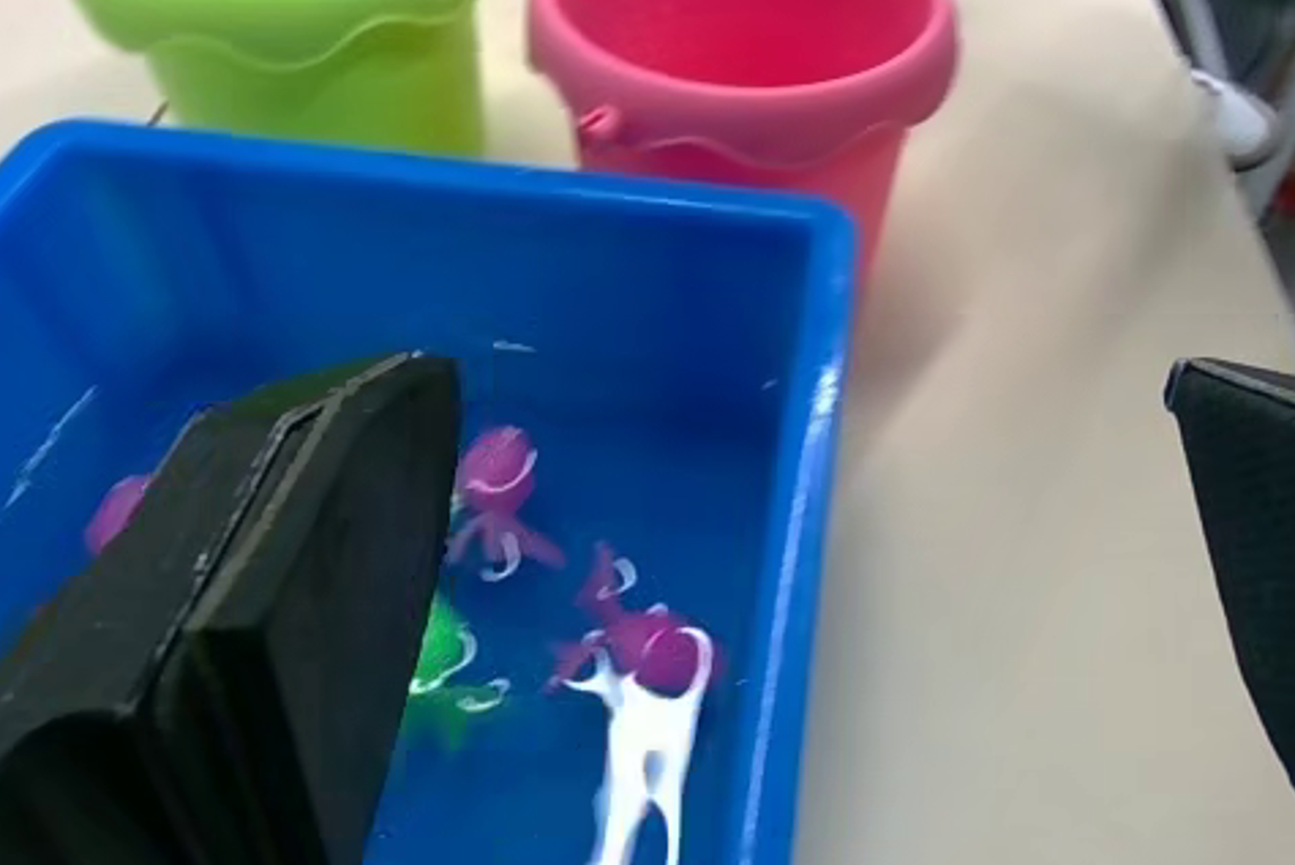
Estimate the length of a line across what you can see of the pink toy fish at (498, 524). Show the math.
Physical size: about 3.5 cm
Opposite edges: (479, 437), (509, 573)
Size in the image = sqrt((509 - 479)^2 + (573 - 437)^2) = 139 px
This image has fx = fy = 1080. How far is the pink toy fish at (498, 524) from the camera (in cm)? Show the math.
Depth = focal length * physical size / size in the image = 1080 * 3.5 / 139 = 27.2 cm
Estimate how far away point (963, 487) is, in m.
0.29
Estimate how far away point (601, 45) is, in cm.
30.7
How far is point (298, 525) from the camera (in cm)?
6.3
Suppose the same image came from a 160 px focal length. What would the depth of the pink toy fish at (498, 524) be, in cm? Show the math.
Depth = focal length * physical size / size in the image = 160 * 3.5 / 139 = 4.0 cm
